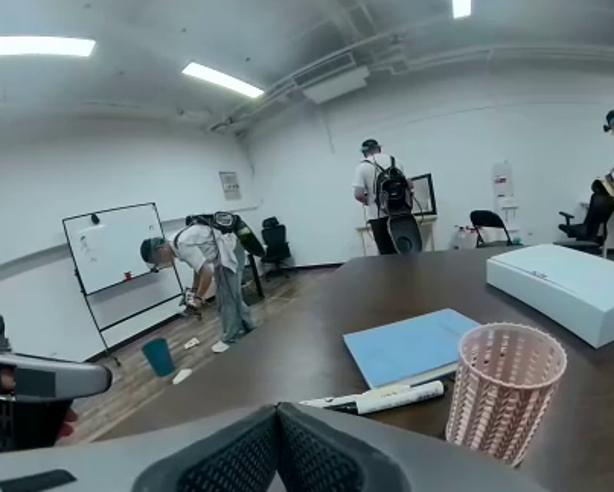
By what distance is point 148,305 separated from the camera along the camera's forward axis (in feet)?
8.672

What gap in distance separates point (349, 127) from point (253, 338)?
4002mm

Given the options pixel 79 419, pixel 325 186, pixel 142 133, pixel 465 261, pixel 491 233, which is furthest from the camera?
pixel 325 186

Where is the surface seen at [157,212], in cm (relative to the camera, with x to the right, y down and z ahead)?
(-207.4, -54.2, 288.9)

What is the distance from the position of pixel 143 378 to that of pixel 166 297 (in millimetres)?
1526

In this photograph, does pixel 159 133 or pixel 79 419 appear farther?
pixel 159 133

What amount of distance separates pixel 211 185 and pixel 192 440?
4.321m

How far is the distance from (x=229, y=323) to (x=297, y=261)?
276.1 centimetres

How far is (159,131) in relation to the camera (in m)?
3.127

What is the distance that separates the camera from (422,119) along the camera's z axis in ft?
10.315

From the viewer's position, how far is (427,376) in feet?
0.782

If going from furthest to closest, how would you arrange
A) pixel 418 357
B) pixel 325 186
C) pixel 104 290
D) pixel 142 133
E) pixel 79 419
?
1. pixel 325 186
2. pixel 142 133
3. pixel 104 290
4. pixel 79 419
5. pixel 418 357

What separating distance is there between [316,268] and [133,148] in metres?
3.661

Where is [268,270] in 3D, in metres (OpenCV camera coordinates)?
(-0.793, 0.499, 4.741)

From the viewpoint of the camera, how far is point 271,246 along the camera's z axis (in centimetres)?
456.6

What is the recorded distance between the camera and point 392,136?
3.409 m

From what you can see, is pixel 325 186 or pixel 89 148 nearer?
pixel 89 148

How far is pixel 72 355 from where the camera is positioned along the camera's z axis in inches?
66.45

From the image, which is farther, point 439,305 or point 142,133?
point 142,133

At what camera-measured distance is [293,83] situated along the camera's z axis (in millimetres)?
3175

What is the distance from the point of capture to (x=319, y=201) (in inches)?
165.14

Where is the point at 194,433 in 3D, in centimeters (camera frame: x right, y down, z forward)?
(-3.8, 6.3, 5.6)

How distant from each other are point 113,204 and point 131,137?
3.567 ft
